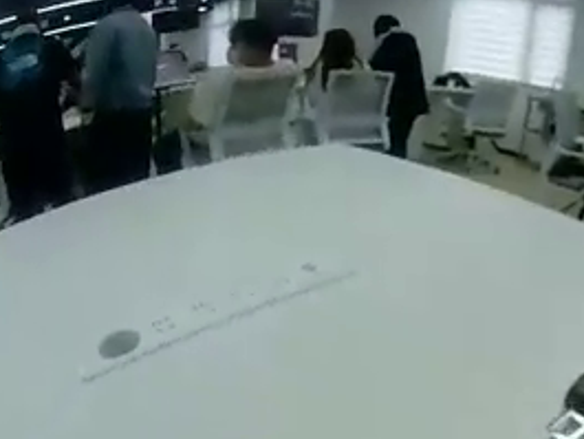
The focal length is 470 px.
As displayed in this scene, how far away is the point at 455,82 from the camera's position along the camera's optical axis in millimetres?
4686

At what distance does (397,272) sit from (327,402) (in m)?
0.234

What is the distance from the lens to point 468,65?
198.53 inches

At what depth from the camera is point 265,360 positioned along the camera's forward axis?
0.371 metres

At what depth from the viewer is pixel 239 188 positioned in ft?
2.919

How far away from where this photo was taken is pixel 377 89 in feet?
11.031

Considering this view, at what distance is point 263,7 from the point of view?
15.549 ft

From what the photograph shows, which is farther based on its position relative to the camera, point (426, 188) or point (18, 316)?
point (426, 188)

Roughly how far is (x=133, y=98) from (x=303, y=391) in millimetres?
1991

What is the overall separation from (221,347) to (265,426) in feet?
0.359

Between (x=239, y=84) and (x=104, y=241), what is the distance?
78.07 inches

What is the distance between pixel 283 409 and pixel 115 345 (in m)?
0.180

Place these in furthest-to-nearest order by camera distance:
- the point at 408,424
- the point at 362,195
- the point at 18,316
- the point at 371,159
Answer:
the point at 371,159 > the point at 362,195 > the point at 18,316 > the point at 408,424

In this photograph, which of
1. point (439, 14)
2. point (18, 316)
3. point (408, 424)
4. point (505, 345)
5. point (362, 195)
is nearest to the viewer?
point (408, 424)

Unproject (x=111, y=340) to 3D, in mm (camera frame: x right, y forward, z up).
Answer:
(-172, 406, -99)

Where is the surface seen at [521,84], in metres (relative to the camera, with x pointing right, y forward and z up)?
(2.317, 4.552, 1.611)

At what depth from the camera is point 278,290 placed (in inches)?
19.02

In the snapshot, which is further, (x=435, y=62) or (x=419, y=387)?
(x=435, y=62)

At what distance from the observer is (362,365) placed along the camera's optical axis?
14.04 inches

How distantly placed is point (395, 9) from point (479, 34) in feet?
4.300

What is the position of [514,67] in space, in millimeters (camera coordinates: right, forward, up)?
(2255, 4590, 1824)

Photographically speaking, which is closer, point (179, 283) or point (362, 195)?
point (179, 283)

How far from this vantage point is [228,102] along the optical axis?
2.528 metres
